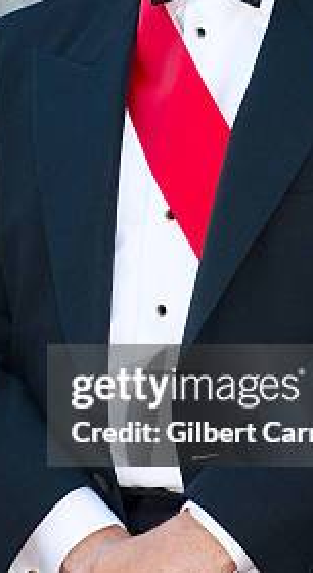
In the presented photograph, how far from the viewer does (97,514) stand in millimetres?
6796

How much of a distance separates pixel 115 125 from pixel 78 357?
36 centimetres

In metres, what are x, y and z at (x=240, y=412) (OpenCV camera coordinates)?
(0.11, 0.16, 6.91)

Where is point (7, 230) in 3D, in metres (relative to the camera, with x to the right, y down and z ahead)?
(-0.20, -0.08, 7.34)

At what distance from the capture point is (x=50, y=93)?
24.2 ft

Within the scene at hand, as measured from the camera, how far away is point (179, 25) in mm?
7448

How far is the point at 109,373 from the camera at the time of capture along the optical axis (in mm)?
6984

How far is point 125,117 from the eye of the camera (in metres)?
7.30

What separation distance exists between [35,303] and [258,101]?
0.43 meters

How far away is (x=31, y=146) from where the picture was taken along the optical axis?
734 cm

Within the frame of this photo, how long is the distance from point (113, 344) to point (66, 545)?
351 millimetres

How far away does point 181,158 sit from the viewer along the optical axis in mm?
7139

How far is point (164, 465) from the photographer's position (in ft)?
22.8

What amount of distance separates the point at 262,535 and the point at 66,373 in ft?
1.77

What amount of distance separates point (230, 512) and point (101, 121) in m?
0.82

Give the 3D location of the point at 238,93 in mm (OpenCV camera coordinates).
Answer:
(109, -257, 7269)

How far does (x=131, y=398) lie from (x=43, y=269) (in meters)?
0.32

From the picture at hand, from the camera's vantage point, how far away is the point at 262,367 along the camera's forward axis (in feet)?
22.8
